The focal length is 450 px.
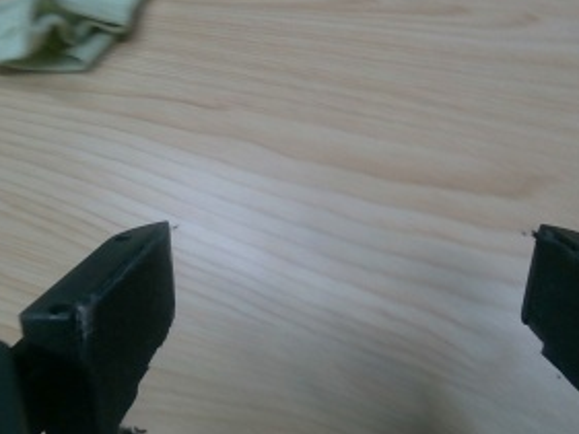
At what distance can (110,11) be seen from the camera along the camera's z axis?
0.798 ft

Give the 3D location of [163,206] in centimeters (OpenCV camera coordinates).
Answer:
(-4.9, -0.4, 17.7)

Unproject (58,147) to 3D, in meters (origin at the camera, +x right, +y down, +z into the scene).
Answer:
(-0.103, -0.031, 0.204)

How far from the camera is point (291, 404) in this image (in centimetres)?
12.9

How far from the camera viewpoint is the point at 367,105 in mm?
192

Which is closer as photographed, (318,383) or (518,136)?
(318,383)

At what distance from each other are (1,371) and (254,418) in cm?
8.5

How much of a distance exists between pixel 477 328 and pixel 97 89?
200 millimetres

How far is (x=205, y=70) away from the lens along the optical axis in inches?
8.65

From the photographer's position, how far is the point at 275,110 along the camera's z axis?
19.8cm

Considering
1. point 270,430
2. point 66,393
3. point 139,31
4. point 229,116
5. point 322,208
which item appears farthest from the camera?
point 139,31

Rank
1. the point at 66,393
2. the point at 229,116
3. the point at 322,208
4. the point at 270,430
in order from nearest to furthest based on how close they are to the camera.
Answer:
the point at 66,393 < the point at 270,430 < the point at 322,208 < the point at 229,116

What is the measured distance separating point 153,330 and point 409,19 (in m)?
0.20

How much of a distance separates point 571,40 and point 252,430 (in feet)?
0.68

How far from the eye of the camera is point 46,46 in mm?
236

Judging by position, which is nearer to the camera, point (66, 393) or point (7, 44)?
point (66, 393)

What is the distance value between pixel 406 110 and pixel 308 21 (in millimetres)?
81

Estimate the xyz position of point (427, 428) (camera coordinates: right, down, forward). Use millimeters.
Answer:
(38, 59, 120)

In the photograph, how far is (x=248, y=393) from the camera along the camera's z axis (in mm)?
133

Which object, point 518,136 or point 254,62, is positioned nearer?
point 518,136

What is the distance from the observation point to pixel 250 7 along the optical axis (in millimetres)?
245

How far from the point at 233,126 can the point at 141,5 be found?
0.398 ft

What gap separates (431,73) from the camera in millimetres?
198
